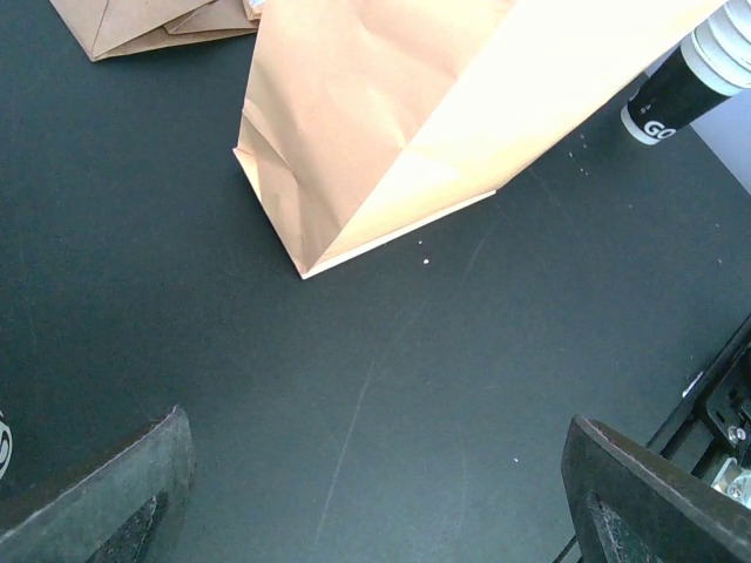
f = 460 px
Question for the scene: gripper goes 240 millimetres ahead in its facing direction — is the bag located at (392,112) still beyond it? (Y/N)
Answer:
N
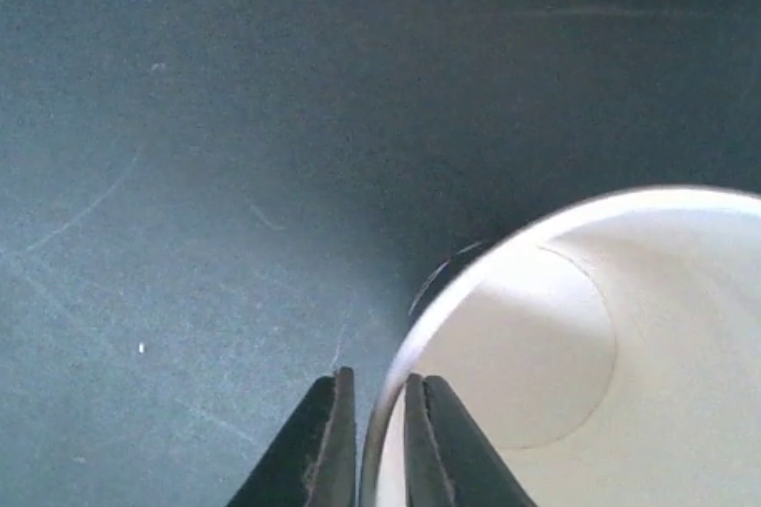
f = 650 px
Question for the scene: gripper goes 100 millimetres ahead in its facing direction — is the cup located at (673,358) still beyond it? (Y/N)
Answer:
N
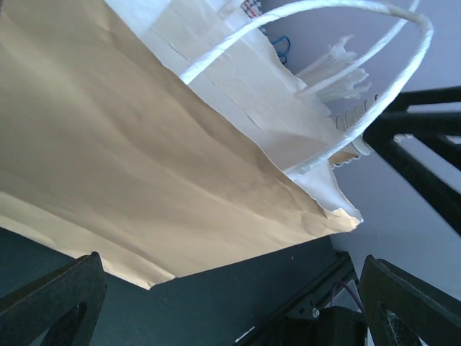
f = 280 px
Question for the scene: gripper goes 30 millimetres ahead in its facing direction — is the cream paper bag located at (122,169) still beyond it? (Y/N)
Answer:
Y
